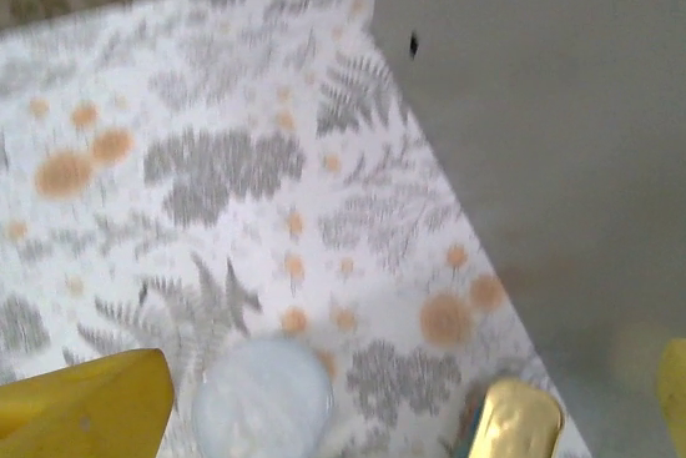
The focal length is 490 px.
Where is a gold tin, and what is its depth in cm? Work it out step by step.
Location: (512, 454)
Edge pixels: (477, 430), (553, 454)
Size in the image = sqrt((553 - 477)**2 + (454 - 430)**2) = 80 px
True size ~ 5.2 cm
Depth = focal length * true size / size in the image = 490 * 5.2 / 80 = 31.9 cm
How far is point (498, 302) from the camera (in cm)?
39.4
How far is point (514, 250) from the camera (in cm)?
35.8
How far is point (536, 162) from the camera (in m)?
0.29
